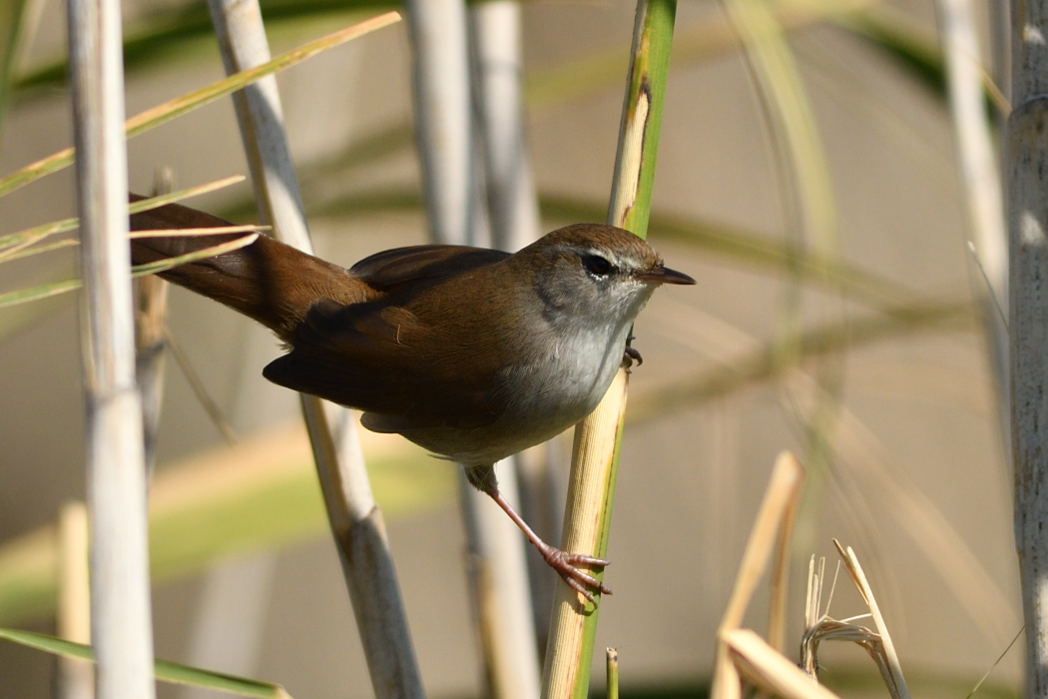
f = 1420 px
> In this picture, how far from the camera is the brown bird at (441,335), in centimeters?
around 32.5 cm
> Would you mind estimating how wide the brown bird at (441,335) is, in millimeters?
around 46 mm
